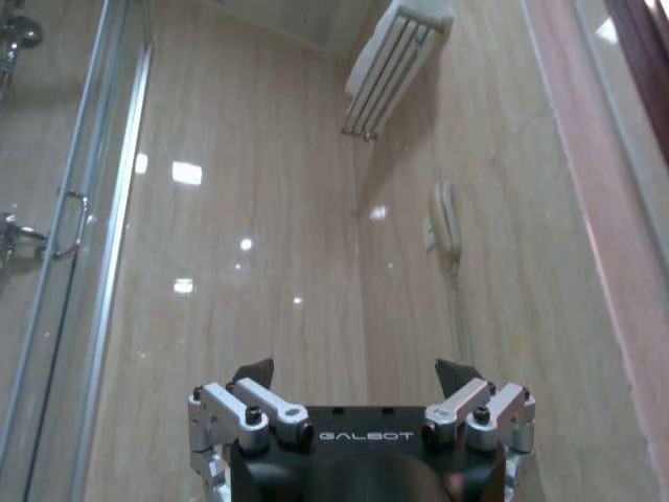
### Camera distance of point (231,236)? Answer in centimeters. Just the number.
140.3

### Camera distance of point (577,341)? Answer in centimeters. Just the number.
67.7

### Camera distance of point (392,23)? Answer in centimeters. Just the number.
113.7

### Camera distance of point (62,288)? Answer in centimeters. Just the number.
81.6

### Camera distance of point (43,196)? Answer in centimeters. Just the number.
117.5

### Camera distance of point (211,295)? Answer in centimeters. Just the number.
130.4

